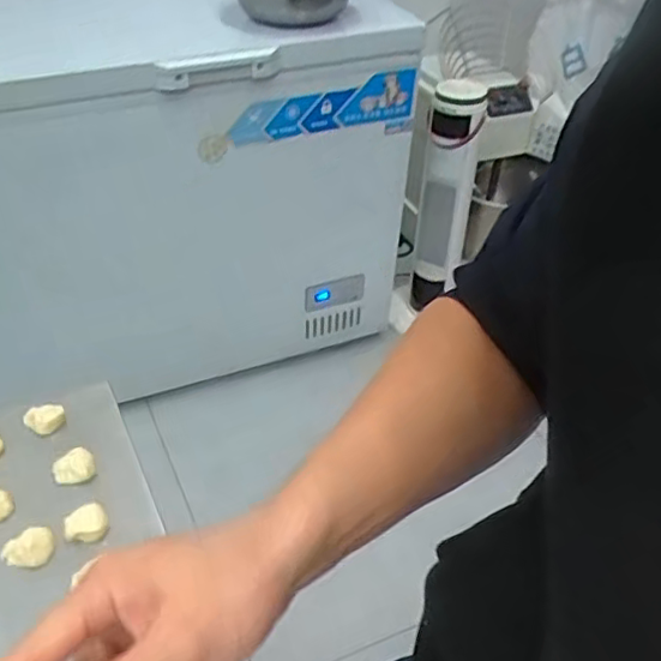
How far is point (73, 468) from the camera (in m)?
0.506
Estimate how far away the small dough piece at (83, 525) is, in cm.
47.6
